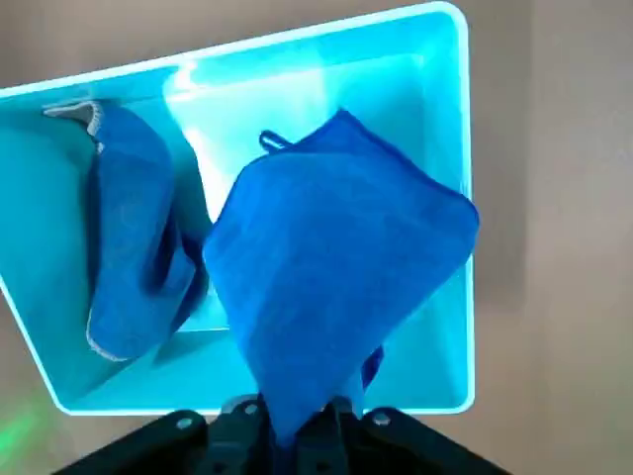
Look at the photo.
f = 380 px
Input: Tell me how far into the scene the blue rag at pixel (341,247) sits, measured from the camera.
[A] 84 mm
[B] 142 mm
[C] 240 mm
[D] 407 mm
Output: [B] 142 mm
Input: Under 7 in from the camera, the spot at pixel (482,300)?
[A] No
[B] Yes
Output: [A] No
